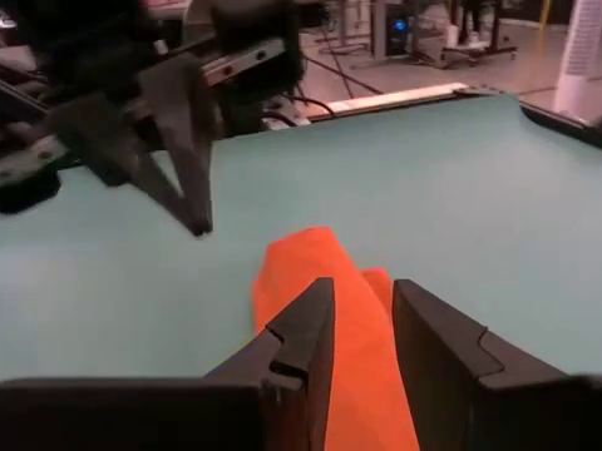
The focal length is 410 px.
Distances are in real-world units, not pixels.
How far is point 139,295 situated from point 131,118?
151 mm

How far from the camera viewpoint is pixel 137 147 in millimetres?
211

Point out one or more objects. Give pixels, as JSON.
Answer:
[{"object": "towel", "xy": [319, 271]}]

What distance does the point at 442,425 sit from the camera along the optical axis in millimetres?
71

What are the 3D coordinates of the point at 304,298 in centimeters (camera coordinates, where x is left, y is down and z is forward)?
(-0.1, 1.6, 8.9)

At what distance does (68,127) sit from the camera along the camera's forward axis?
198 millimetres

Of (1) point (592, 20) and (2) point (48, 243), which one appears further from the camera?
(1) point (592, 20)

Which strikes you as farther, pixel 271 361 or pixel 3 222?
pixel 3 222

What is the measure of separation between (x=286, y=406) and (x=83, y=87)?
0.21 m

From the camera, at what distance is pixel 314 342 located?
6.9 cm

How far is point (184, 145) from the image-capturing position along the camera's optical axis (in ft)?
0.67

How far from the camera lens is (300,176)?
1.575 feet

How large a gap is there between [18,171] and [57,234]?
234mm

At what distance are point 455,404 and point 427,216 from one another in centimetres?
32.5

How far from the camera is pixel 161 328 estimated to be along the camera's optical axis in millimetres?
280

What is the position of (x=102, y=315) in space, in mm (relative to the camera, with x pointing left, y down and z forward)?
(144, 65, 299)

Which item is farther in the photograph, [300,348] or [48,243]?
[48,243]

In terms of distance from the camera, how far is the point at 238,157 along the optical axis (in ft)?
1.82
